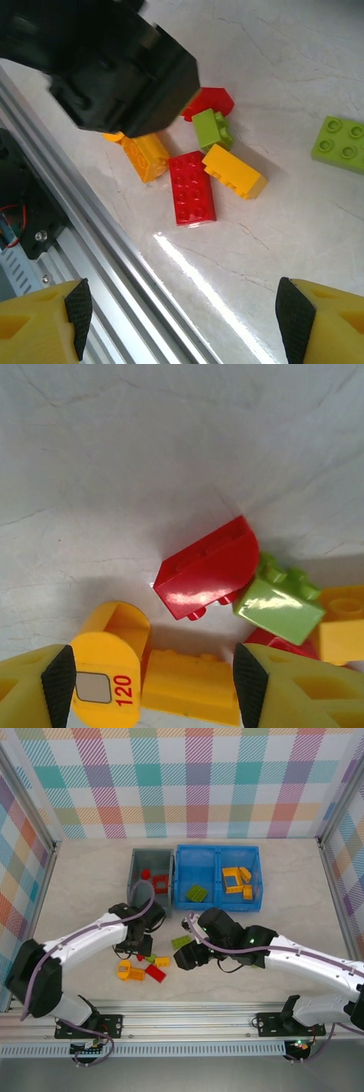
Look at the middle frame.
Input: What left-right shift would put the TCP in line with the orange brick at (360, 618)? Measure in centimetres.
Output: 8.4 cm to the right to line up with the orange brick at (360, 618).
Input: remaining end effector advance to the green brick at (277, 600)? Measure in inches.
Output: 1.2 in forward.
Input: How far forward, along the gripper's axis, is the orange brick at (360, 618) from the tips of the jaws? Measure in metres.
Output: The orange brick at (360, 618) is 0.026 m ahead.
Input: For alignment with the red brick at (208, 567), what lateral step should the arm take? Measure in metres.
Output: Looks like 0.023 m to the right.
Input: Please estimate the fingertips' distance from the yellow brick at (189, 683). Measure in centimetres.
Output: About 6.4 cm.
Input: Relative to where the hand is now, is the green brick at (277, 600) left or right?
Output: I'm going with right.
